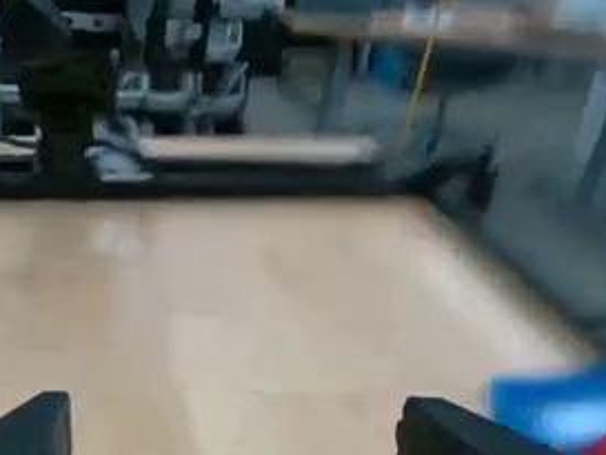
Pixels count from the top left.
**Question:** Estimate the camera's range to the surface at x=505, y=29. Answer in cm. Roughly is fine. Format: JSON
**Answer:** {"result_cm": 249}

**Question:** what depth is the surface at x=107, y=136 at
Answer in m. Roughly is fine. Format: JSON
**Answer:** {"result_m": 0.71}

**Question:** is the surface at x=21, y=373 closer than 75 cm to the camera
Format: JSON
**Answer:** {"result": true}

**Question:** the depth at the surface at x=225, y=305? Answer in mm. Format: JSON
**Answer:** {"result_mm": 544}

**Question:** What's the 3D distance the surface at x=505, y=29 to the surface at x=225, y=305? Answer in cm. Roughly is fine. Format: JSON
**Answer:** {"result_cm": 216}

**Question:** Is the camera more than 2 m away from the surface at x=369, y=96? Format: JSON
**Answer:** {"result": true}

